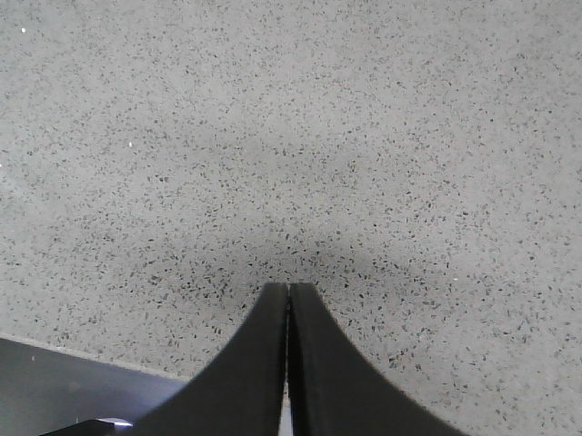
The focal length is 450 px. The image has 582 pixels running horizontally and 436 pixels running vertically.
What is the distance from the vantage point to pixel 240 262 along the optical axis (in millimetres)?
277

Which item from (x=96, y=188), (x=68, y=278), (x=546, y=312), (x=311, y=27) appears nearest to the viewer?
(x=546, y=312)

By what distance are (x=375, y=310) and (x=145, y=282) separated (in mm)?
139

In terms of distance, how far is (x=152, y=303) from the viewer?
270mm

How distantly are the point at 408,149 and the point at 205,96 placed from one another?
15.1 centimetres

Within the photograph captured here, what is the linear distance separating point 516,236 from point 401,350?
10.1 centimetres

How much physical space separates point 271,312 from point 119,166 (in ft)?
0.808

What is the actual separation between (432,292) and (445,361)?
0.125ft

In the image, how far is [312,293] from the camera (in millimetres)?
106

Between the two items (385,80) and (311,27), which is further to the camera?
(311,27)

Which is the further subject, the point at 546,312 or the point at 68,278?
the point at 68,278

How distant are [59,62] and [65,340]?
21.4cm

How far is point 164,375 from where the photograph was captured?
25.5cm

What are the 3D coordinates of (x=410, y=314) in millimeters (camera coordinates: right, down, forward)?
(71, 62, 259)

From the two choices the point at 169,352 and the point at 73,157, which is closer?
the point at 169,352

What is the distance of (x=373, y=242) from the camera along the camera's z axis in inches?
10.92

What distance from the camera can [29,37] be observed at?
363 millimetres

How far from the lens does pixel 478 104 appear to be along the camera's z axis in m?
0.315

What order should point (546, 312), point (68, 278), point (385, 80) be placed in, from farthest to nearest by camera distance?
point (385, 80) → point (68, 278) → point (546, 312)

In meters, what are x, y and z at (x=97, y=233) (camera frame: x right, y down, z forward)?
(-0.122, 0.017, 0.289)

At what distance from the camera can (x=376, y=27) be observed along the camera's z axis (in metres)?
0.348

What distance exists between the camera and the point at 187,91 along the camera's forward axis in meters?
0.332

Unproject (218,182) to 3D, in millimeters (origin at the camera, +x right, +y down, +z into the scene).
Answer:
(-47, -17, 300)
